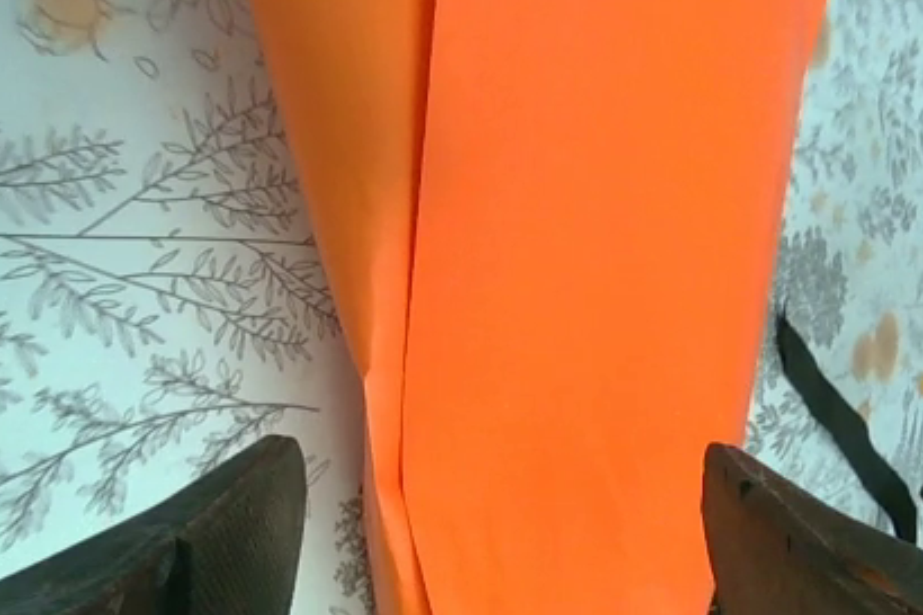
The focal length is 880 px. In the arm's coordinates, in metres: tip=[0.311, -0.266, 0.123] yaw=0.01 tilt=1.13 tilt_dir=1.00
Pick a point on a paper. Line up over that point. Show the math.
Paper: pixel (593, 370)
Where the gripper would land: (173, 416)
Gap right in the picture ≈ 0.121 m
Gap up in the picture ≈ 0.009 m
Picture right, in the arm's axes = (cos(yaw), sin(yaw)) = (cos(0.01), sin(0.01)) = (1.000, 0.010)
Picture up, in the arm's axes = (-sin(yaw), cos(yaw)) = (-0.010, 1.000)
Move = gap right · picture right + gap up · picture up = 0.121 · (1.000, 0.010) + 0.009 · (-0.010, 1.000) = (0.121, 0.010) m
Goal = tip + move = (0.311, -0.266) + (0.121, 0.010) = (0.432, -0.256) m
Distance to move = √(0.121² + 0.010²) = 0.121 m
Already lined up (within 0.02 m)? 0.121 ≥ 0.02, so no
